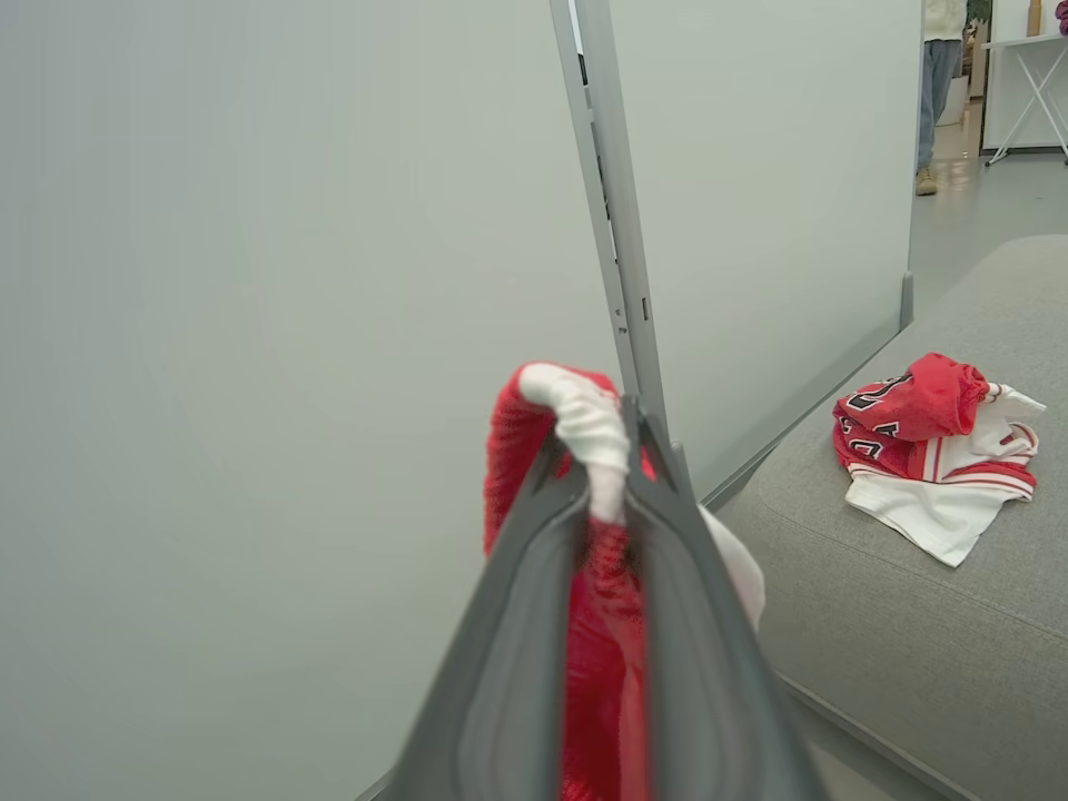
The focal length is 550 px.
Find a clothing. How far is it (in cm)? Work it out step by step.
Position in the image: (937, 446)
Endpoints: (887, 524), (981, 374)
Size in pixels = √((981 - 887)² + (524 - 374)²) = 177 px
Physical size ≈ 17.3 cm
Distance = focal length × physical size / size in pixels = 550 × 17.3 / 177 = 53.8 cm
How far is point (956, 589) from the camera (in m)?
0.475
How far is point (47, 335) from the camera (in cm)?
37.6
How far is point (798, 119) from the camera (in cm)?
96.3
